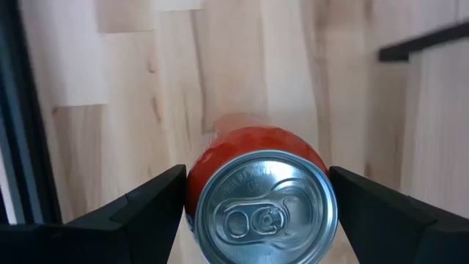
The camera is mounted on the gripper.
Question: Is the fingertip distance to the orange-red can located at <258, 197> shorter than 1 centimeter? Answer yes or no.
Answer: No

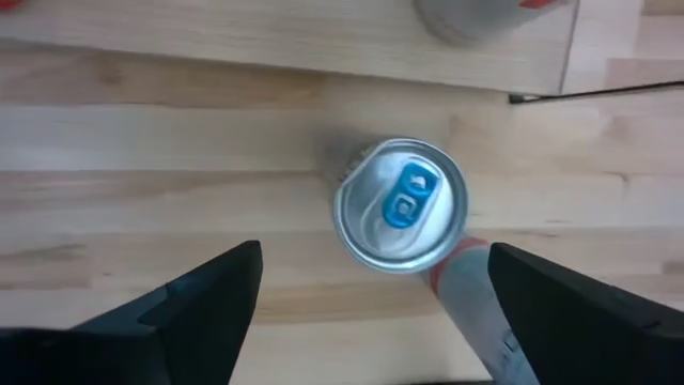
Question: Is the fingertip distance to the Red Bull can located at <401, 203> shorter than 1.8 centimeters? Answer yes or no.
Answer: No

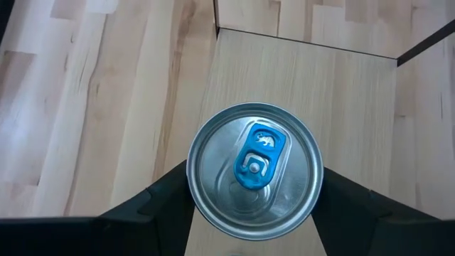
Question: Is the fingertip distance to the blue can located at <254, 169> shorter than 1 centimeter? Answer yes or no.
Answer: No

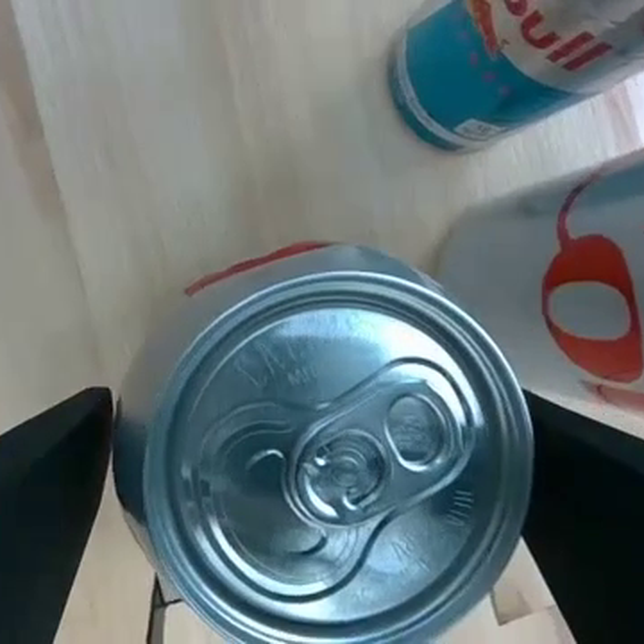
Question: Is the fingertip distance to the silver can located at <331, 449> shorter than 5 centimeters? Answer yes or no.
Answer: Yes

